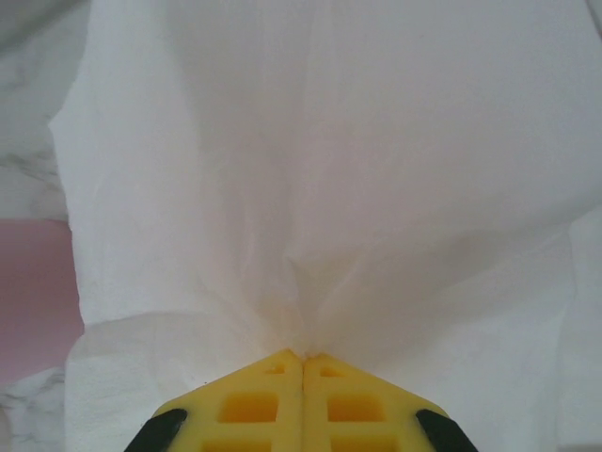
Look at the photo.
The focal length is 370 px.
Operator: In this picture, how far from the camera is the spot at <444, 262> (meters)?
Robot: From where the picture was taken, the spot at <444, 262> is about 0.105 m away.
Operator: In terms of distance to the camera, which is greater: the spot at <312, 363> or the spot at <370, 256>?
Robot: From the camera's viewpoint, the farther of the spot at <312, 363> and the spot at <370, 256> is the spot at <370, 256>.
Operator: The spot at <516, 118> vs the spot at <3, 325>, which is nearer the lens?
Robot: When the spot at <516, 118> and the spot at <3, 325> are compared by distance to the camera, the closer is the spot at <516, 118>.
